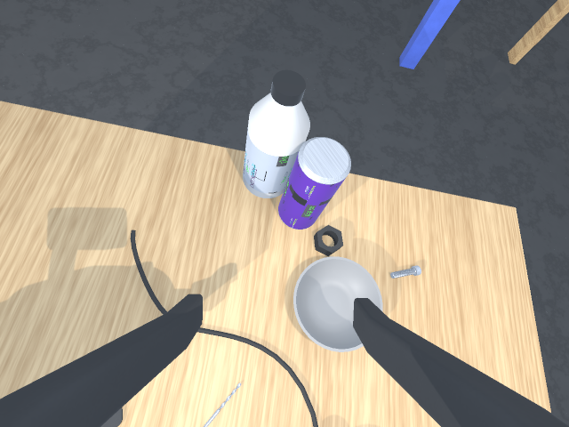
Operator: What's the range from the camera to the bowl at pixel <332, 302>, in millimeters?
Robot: 394 millimeters
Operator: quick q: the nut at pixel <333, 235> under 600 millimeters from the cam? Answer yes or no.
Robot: Yes
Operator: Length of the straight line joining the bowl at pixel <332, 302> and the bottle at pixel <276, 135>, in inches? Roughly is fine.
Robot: 8 inches
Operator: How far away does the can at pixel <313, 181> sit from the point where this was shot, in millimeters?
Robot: 310 millimeters
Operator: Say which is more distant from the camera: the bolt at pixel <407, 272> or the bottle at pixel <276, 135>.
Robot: The bolt
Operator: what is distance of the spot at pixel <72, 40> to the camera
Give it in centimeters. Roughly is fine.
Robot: 132 centimeters
